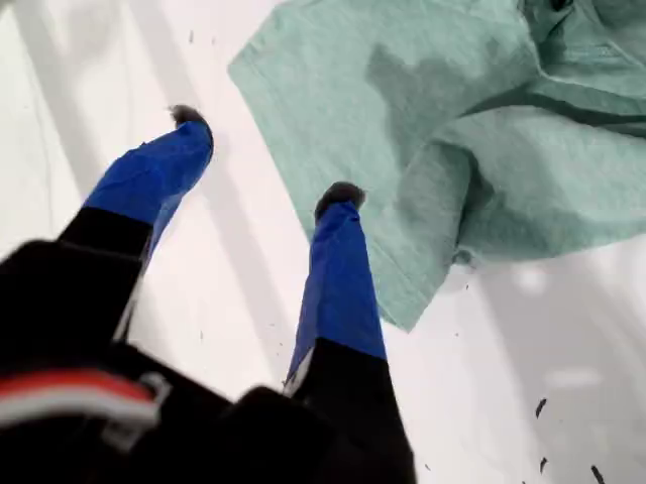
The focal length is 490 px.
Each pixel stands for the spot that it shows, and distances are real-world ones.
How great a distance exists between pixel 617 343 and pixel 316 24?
24.7 cm

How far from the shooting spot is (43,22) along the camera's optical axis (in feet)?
1.57

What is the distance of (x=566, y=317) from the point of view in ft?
0.86

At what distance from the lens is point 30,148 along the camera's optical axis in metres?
0.54

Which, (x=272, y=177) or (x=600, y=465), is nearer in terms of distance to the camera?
(x=600, y=465)

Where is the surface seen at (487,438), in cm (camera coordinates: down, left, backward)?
(11.8, -10.1, -30.1)

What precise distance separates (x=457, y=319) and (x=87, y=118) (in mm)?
384

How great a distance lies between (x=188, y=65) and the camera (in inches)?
15.01

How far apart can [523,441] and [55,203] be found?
0.49 metres

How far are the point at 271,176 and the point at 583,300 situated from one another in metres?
0.21

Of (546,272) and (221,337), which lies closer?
(546,272)

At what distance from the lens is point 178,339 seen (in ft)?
1.50

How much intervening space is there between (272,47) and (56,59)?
26.8 centimetres

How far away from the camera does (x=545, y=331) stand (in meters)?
0.27

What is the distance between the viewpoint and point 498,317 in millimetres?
282

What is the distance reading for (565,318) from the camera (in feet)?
0.86

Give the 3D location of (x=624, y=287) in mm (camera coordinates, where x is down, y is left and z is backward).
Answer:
(22, -149, -244)

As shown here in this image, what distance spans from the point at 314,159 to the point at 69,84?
0.953ft

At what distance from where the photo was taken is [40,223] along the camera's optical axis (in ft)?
1.83

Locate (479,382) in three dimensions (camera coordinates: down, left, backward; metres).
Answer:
(0.084, -0.095, -0.296)

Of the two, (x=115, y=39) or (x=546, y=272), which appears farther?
(x=115, y=39)
